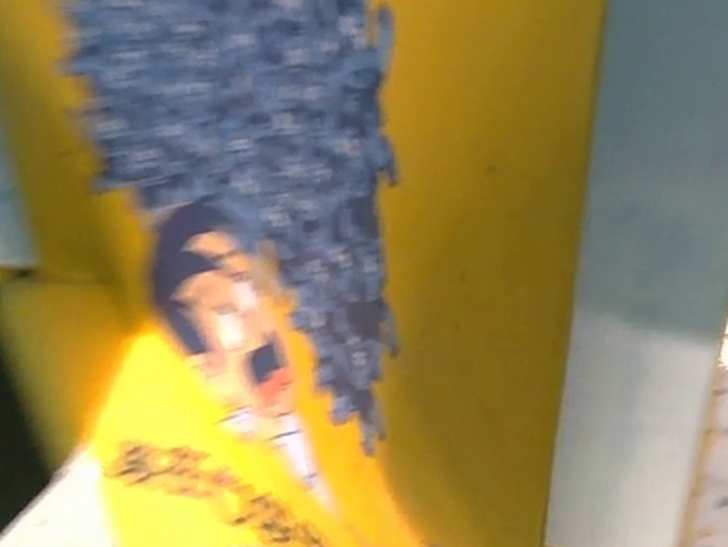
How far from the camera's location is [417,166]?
0.366ft

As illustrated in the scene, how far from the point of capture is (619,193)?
0.114 meters

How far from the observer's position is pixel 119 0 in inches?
4.94

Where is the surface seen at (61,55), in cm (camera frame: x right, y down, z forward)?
(-5.5, -3.9, 13.6)

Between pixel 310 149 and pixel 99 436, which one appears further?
pixel 99 436

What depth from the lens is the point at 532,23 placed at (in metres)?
0.097

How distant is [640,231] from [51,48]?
108 mm

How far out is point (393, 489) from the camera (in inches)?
4.99

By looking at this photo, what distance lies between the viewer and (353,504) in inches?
5.43

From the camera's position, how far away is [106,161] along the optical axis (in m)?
0.142

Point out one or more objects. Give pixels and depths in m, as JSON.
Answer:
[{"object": "book", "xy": [474, 131], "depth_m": 0.105}]

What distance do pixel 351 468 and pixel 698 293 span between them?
68 millimetres

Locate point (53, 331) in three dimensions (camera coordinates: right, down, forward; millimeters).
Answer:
(-57, 11, 137)

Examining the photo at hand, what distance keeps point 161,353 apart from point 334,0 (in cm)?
8.3

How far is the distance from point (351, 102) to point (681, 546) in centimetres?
10.2

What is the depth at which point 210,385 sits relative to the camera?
0.503 ft

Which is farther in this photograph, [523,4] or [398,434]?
[398,434]
